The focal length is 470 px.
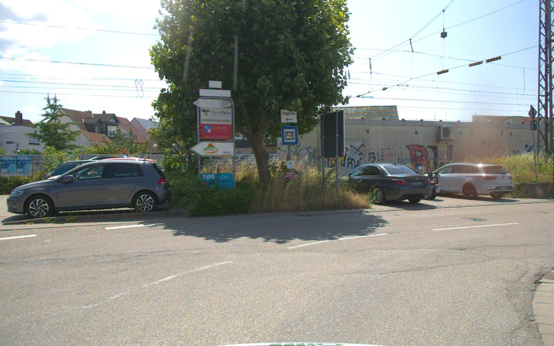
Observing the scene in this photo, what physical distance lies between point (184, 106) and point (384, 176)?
7.36m

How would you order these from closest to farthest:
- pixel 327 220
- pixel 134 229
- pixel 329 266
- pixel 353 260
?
pixel 329 266 → pixel 353 260 → pixel 134 229 → pixel 327 220

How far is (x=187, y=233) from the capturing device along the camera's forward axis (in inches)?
406

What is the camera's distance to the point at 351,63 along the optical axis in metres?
15.4

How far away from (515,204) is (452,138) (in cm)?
967

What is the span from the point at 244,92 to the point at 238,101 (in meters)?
1.54

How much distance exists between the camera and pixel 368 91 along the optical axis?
35.9 meters

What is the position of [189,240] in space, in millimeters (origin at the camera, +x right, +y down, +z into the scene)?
(-1893, 1376, 9593)

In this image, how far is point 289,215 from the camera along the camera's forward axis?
13456 millimetres

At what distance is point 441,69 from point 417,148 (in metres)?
6.12

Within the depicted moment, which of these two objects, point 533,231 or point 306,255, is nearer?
point 306,255

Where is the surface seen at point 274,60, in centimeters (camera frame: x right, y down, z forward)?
(-21, -331, 1481)

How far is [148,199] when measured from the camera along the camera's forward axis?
1286 cm

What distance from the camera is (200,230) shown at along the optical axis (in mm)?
10704

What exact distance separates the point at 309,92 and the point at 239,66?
3.07 m

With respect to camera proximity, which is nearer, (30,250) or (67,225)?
(30,250)

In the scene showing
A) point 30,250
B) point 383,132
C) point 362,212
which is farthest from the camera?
point 383,132

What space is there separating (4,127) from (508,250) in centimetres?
6674

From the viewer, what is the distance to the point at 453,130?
25276 millimetres

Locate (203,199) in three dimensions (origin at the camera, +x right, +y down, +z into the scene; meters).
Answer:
(-2.21, 0.80, 13.20)

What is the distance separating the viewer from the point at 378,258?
7765 mm

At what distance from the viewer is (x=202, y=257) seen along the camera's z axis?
792cm

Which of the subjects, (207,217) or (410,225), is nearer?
(410,225)
